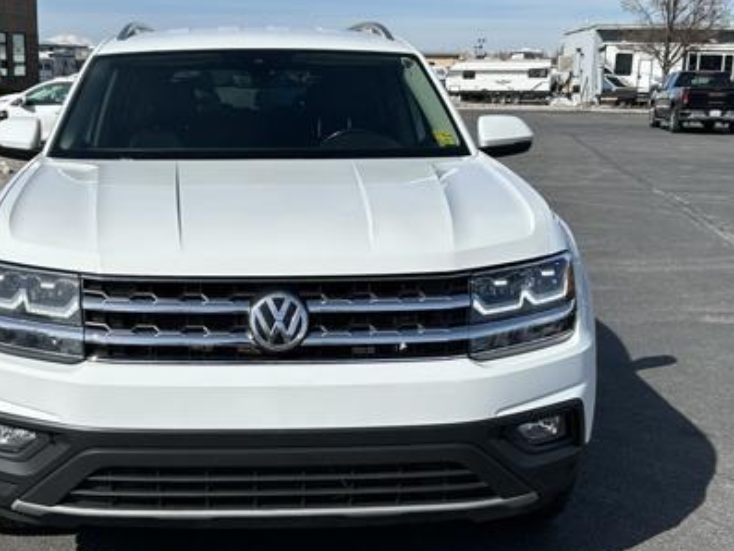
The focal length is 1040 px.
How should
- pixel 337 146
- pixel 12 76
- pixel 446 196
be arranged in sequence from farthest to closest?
pixel 12 76 > pixel 337 146 > pixel 446 196

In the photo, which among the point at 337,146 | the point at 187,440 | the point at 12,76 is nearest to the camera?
the point at 187,440

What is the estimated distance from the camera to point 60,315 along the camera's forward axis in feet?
9.87

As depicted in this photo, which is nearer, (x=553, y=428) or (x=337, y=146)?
(x=553, y=428)

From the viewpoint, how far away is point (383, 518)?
3.11 metres

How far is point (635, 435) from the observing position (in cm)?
497

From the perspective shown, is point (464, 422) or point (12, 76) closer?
point (464, 422)

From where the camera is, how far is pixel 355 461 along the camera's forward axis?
300cm

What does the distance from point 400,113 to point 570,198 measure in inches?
387

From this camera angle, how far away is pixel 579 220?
1214 centimetres

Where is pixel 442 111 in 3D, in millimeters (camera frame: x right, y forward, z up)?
(353, 4946, 769)

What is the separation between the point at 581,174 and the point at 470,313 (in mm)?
15268

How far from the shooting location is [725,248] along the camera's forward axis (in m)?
10.5

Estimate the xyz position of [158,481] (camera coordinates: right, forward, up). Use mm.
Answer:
(-605, 2980, -598)

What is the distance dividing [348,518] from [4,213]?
150 centimetres

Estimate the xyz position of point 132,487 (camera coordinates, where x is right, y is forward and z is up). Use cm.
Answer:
(-69, 300, -62)

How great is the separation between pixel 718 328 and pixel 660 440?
8.22 ft

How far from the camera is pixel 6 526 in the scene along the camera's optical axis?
11.6 ft

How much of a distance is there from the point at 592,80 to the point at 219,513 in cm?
5907

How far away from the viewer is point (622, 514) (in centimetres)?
411

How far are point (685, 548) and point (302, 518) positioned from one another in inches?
62.3

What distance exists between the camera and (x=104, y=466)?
9.65 ft

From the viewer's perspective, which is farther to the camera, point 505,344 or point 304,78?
point 304,78
